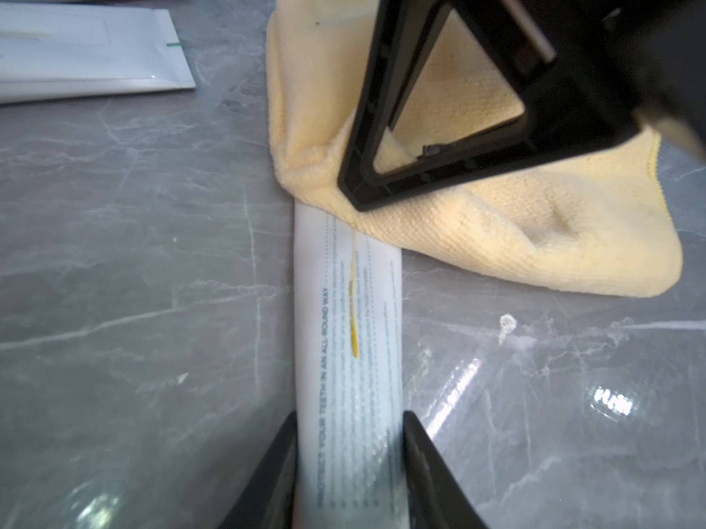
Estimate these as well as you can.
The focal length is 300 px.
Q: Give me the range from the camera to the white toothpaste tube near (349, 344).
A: 10 centimeters
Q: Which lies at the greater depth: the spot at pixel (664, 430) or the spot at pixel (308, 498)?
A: The spot at pixel (664, 430)
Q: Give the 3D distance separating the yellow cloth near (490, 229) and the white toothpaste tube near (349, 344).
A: 7 centimeters
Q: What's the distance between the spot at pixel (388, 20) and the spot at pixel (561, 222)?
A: 10 centimeters
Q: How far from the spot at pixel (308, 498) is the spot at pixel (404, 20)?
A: 12 centimeters
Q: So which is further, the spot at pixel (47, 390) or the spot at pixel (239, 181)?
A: The spot at pixel (239, 181)
